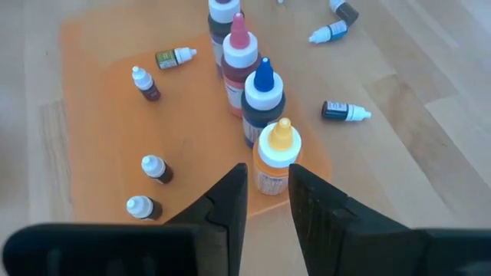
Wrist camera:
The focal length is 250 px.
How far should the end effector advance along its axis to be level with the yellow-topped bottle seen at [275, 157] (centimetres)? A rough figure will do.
5 centimetres.
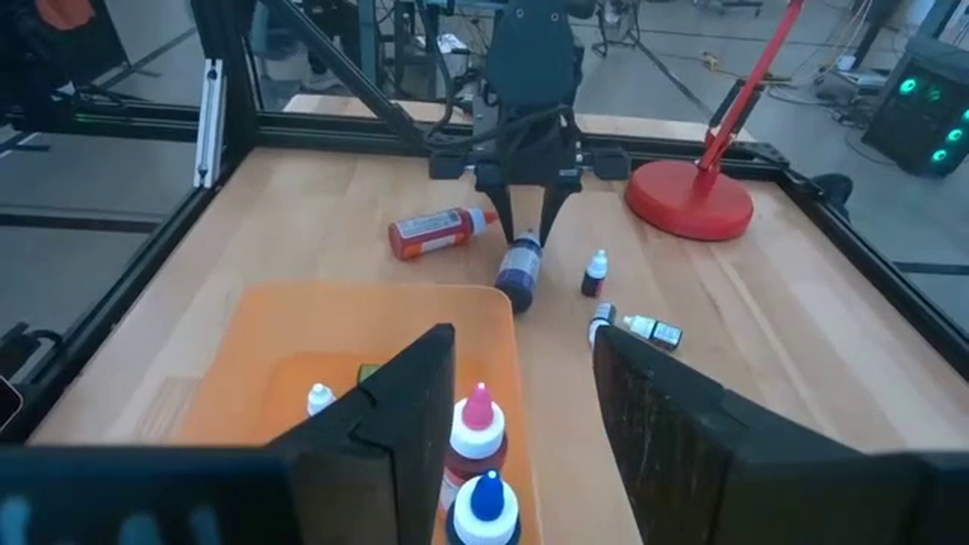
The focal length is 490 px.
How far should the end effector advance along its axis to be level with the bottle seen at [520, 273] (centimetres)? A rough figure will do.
31 centimetres.
